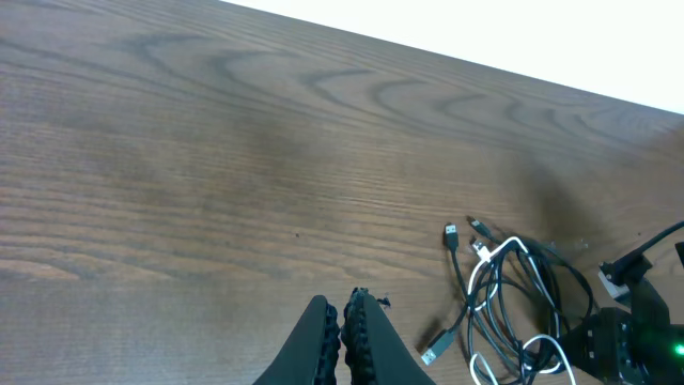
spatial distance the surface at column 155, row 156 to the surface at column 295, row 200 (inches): 5.8
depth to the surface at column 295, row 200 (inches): 15.1
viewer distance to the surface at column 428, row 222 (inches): 17.0
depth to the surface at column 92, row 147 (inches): 13.0
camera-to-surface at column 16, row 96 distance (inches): 12.7
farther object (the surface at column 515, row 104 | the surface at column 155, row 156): surface at column 515, row 104
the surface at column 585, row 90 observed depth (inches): 26.4
